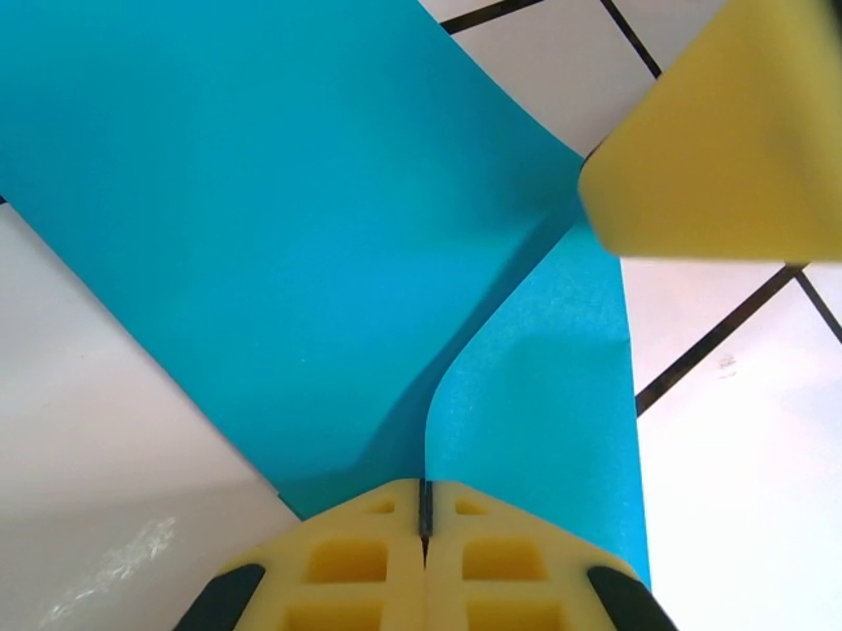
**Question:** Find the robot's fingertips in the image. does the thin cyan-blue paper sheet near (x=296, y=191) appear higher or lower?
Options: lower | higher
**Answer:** higher

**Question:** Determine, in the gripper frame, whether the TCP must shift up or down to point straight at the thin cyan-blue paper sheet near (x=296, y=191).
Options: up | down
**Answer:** up

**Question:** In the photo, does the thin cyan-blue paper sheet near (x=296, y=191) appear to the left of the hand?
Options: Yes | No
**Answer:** Yes

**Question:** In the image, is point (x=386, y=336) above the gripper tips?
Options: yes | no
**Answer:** yes

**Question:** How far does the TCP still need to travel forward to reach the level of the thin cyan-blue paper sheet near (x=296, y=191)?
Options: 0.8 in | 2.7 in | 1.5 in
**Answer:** 1.5 in

